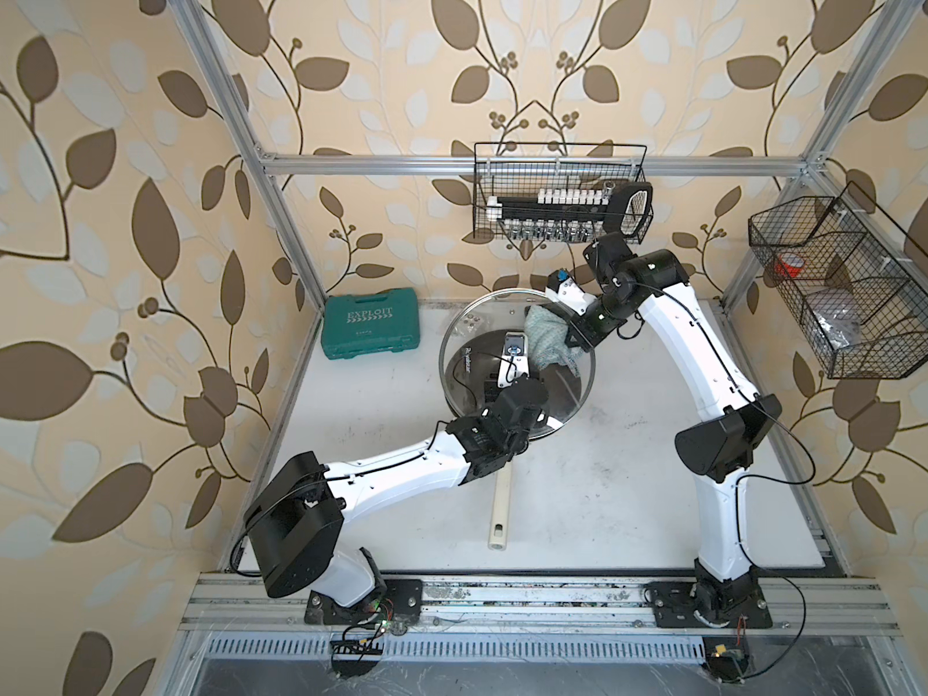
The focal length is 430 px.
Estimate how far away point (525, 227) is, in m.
0.876
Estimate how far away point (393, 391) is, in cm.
104.7
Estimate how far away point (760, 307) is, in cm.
115.3
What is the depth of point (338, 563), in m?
0.527
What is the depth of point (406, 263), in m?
1.167
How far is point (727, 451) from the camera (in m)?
0.537
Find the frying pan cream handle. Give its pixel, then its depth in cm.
(503, 484), 78.9 cm
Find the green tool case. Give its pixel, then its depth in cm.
(388, 318), 112.5 cm
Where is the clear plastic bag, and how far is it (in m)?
(841, 326), 0.737 m
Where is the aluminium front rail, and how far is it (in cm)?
(221, 602), 76.5 cm
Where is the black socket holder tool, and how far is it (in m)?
(619, 210), 0.851 m
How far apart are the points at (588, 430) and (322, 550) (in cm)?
67.2
